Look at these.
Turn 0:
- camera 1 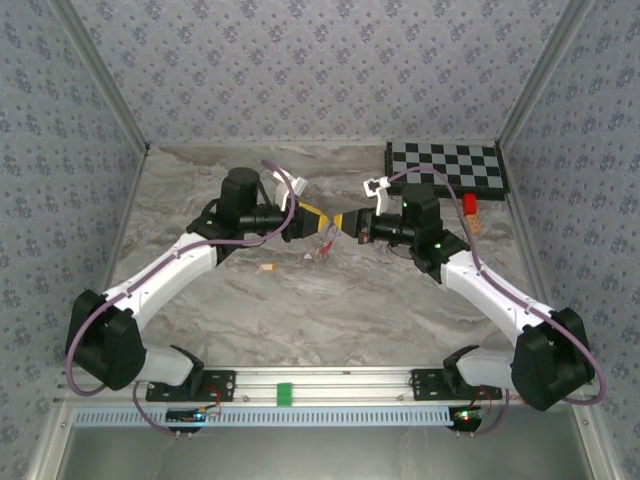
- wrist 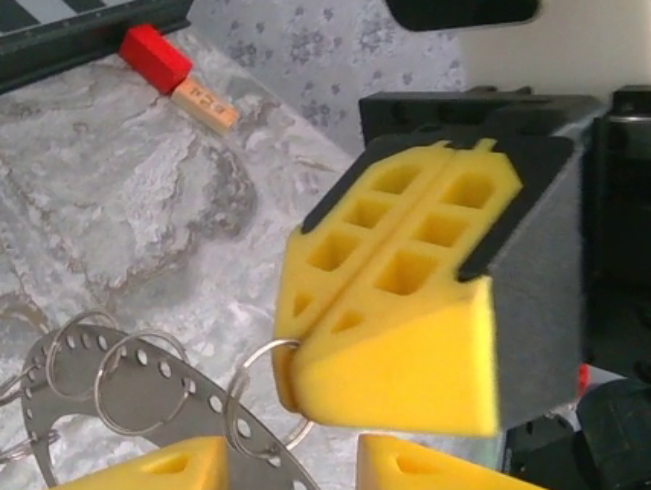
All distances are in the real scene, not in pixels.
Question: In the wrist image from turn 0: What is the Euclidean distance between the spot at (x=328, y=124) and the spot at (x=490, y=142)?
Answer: 24.8 inches

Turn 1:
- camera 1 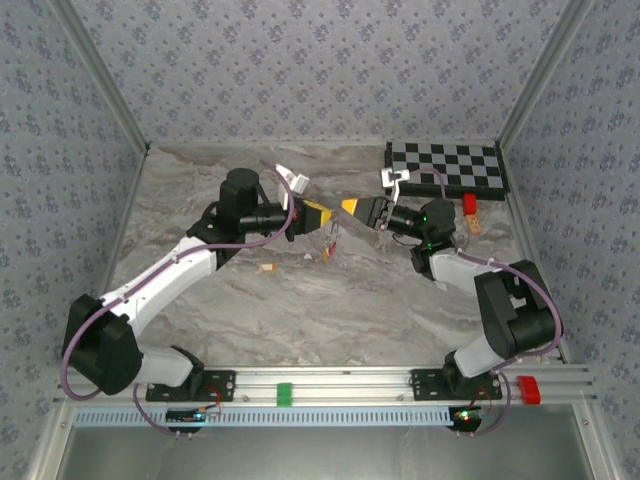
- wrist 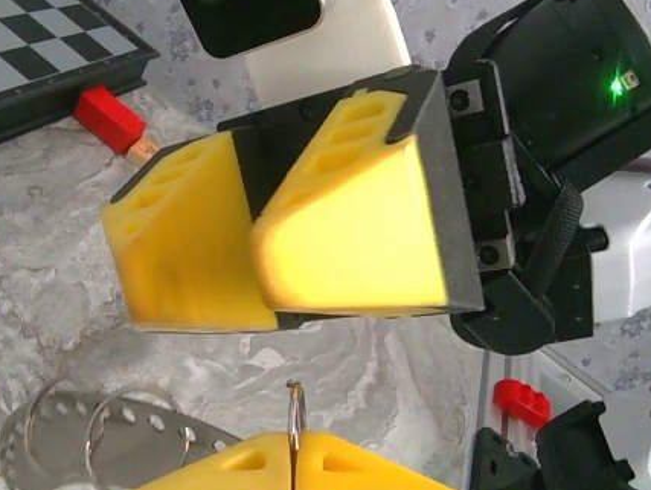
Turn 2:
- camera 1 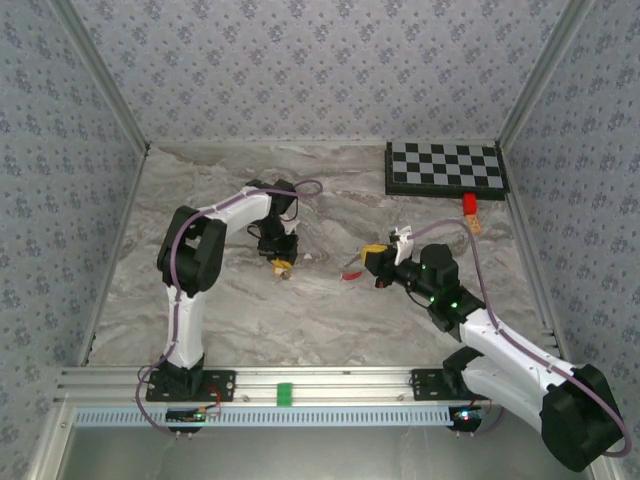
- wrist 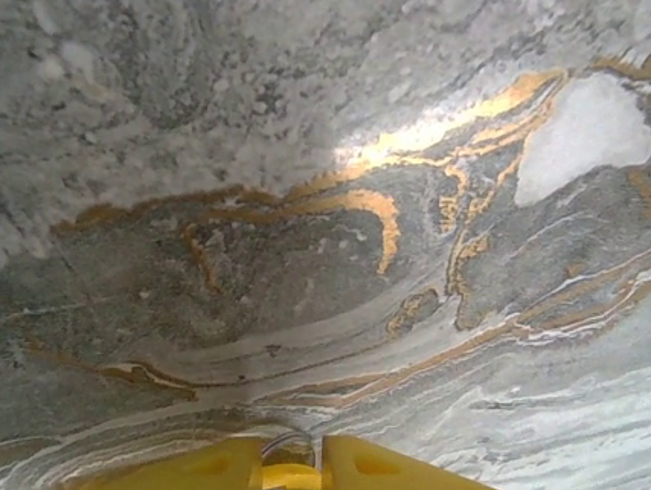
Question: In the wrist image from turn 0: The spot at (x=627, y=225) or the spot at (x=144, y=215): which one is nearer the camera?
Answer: the spot at (x=627, y=225)

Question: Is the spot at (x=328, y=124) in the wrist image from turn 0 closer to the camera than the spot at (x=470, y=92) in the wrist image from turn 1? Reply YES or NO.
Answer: NO

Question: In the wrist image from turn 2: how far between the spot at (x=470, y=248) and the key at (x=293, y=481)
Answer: 2.2 inches

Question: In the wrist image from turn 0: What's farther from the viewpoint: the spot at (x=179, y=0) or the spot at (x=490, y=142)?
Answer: the spot at (x=179, y=0)

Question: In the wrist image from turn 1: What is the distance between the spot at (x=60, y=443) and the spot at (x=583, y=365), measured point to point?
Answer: 24.9 inches

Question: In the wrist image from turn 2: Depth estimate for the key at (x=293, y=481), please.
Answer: 4.3 inches

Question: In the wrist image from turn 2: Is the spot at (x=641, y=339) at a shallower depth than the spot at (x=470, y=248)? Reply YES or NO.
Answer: NO

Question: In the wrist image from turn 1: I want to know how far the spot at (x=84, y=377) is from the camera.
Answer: 15.3 inches

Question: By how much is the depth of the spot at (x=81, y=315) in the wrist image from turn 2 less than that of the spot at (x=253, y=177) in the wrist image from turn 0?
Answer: 18.9 inches

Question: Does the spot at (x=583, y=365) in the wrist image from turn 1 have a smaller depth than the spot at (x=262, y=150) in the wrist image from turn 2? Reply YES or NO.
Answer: NO

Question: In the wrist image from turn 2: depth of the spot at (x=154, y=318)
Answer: 3.1 inches

